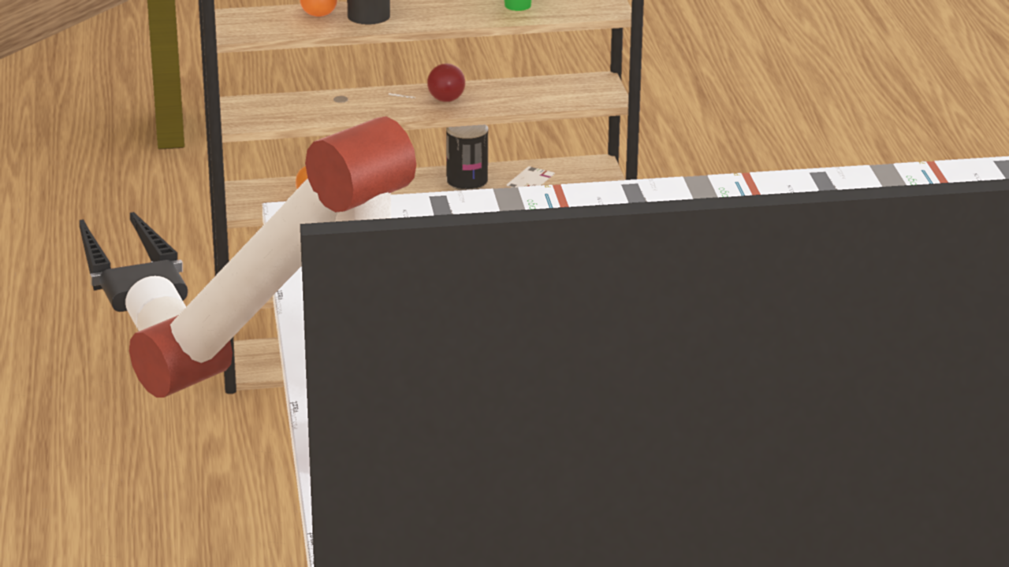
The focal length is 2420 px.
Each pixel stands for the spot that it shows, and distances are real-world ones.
The distance from the spot at <147, 325> to the spot at <633, 157> is 1.77 meters.
The camera is separated from the spot at <633, 157> by 4.24 meters.
Between the spot at <188, 381> and the spot at <121, 319>, the more distant from the lens is the spot at <121, 319>.
The depth of the spot at <845, 137> exceeds that of the spot at <284, 218> by 2.84 meters.
Looking through the camera, the spot at <147, 325> is about 2.60 meters away.
The distance between the lens and the spot at <934, 289> is 2.02 meters.
A string stretched from the spot at <284, 218> to the spot at <188, 381> would measure 0.24 meters.
